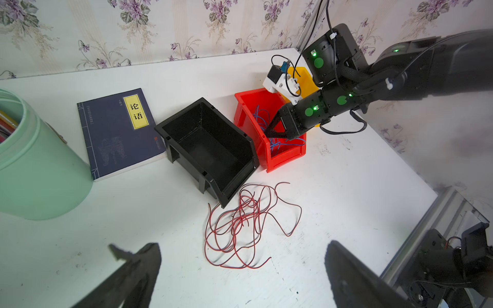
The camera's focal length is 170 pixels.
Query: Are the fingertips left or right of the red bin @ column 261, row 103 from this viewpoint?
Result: left
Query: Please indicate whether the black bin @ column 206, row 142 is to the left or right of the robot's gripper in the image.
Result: left
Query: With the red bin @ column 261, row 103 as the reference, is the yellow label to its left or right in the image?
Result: left
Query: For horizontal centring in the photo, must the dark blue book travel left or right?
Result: right
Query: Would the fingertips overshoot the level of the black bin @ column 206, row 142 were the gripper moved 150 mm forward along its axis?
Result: nope
